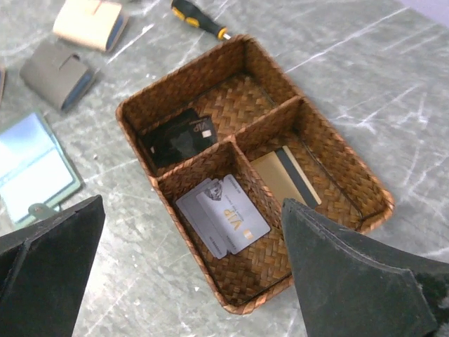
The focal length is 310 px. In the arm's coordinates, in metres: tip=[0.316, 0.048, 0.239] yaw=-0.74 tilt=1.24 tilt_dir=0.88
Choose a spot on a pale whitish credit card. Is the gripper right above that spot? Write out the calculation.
Pale whitish credit card: pixel (241, 225)
Where the gripper would land: (224, 251)
Gap right in the image ≈ 0.021 m
Gap up in the image ≈ 0.032 m
Image right, in the arm's axes = (cos(yaw), sin(yaw)) = (cos(-0.74), sin(-0.74)) = (0.738, -0.674)
Image up, in the arm's axes = (-sin(yaw), cos(yaw)) = (0.674, 0.738)
Move = gap right × image right + gap up × image up = 0.021 × (0.738, -0.674) + 0.032 × (0.674, 0.738) = (0.037, 0.009) m
Target = tip + move = (0.316, 0.048) + (0.037, 0.009) = (0.353, 0.057) m
Distance to move = √(0.037² + 0.009²) = 0.038 m
Lined up (within 0.02 m)? 0.038 ≥ 0.02, so no
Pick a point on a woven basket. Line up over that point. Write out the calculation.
Woven basket: pixel (233, 84)
Where the gripper would land: (224, 251)
Gap right in the image ≈ 0.017 m
Gap up in the image ≈ 0.231 m
Image right, in the arm's axes = (cos(yaw), sin(yaw)) = (cos(-0.74), sin(-0.74)) = (0.738, -0.674)
Image up, in the arm's axes = (-sin(yaw), cos(yaw)) = (0.674, 0.738)
Move = gap right × image right + gap up × image up = 0.017 × (0.738, -0.674) + 0.231 × (0.674, 0.738) = (0.168, 0.159) m
Target = tip + move = (0.316, 0.048) + (0.168, 0.159) = (0.484, 0.207) m
Distance to move = √(0.168² + 0.159²) = 0.231 m
Lined up already (within 0.02 m)? 0.231 ≥ 0.02, so no
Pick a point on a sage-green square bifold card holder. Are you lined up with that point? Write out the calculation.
Sage-green square bifold card holder: pixel (36, 180)
Where the gripper would land: (224, 251)
Gap right in the image ≈ -0.256 m
Gap up in the image ≈ 0.095 m
Image right, in the arm's axes = (cos(yaw), sin(yaw)) = (cos(-0.74), sin(-0.74)) = (0.738, -0.674)
Image up, in the arm's axes = (-sin(yaw), cos(yaw)) = (0.674, 0.738)
Move = gap right × image right + gap up × image up = -0.256 × (0.738, -0.674) + 0.095 × (0.674, 0.738) = (-0.125, 0.243) m
Target = tip + move = (0.316, 0.048) + (-0.125, 0.243) = (0.191, 0.291) m
Distance to move = √((-0.125)² + 0.243²) = 0.273 m
Lined up (within 0.02 m)? 0.273 ≥ 0.02, so no
